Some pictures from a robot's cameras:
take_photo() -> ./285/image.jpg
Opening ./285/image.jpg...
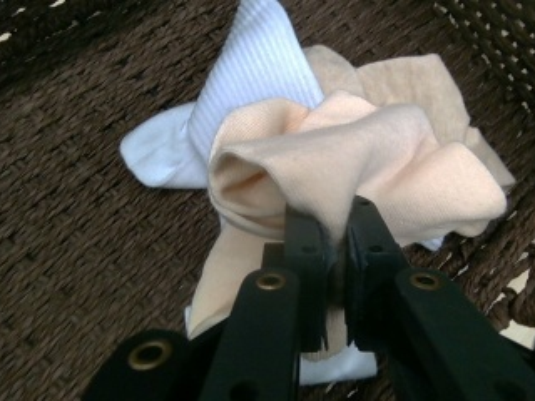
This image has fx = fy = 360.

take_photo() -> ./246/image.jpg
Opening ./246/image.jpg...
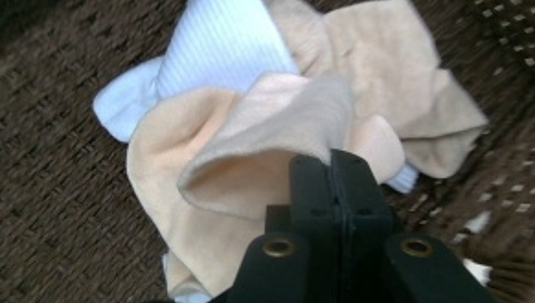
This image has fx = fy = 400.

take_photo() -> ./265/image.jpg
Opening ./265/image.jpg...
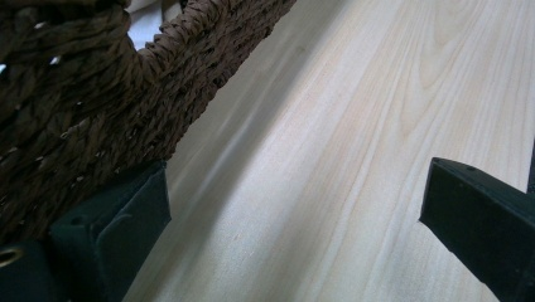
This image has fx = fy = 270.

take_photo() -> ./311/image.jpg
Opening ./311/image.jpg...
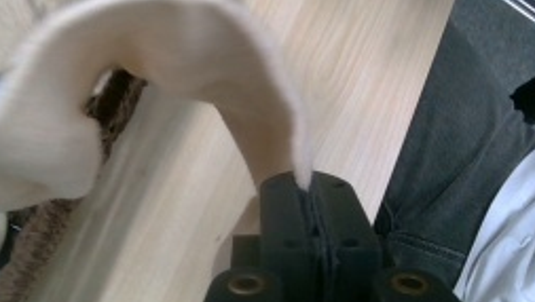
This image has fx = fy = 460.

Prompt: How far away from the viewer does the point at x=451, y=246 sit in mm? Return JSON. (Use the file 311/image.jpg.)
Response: {"result_mm": 398}

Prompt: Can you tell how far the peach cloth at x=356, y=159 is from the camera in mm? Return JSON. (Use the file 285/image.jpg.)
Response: {"result_mm": 110}

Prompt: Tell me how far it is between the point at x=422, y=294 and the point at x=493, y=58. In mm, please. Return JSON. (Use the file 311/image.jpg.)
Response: {"result_mm": 1297}

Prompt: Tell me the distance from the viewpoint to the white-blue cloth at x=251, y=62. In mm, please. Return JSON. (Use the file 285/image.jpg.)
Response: {"result_mm": 177}

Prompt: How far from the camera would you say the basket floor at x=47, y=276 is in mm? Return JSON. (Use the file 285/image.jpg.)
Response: {"result_mm": 181}

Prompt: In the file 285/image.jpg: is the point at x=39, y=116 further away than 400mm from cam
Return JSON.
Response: {"result": false}

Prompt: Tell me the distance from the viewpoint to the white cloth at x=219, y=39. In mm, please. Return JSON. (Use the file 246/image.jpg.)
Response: {"result_mm": 201}

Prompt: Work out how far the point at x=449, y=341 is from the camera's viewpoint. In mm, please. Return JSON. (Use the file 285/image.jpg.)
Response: {"result_mm": 55}

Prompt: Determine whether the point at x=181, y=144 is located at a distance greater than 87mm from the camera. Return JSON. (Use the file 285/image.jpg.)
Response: {"result": true}

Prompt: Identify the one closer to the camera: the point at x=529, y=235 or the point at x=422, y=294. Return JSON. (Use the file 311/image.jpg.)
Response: {"result": "point at x=422, y=294"}

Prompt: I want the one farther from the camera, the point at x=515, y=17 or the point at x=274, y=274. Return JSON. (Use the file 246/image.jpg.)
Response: {"result": "point at x=515, y=17"}

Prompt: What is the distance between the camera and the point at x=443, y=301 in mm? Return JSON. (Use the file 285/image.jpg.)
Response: {"result_mm": 65}

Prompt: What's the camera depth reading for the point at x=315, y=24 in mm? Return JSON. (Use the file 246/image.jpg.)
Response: {"result_mm": 216}

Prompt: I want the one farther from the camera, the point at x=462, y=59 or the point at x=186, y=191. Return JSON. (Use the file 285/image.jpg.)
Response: {"result": "point at x=462, y=59"}

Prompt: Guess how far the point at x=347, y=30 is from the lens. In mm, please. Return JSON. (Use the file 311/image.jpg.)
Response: {"result_mm": 328}

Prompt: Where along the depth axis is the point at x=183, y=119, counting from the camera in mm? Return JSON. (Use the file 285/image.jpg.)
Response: {"result_mm": 187}

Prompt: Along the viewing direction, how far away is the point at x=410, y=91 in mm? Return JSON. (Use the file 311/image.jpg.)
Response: {"result_mm": 337}

